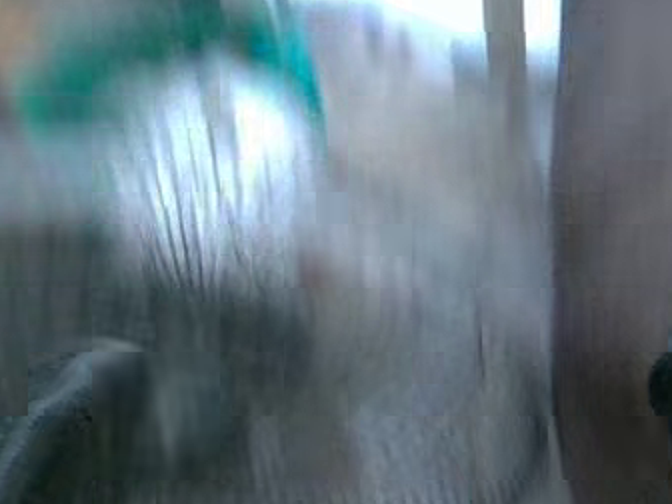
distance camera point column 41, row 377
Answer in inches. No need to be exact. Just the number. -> 3
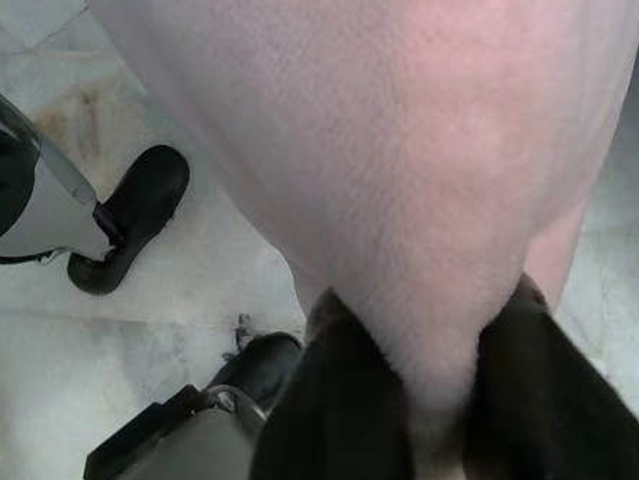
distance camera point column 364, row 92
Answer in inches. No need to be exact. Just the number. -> 2
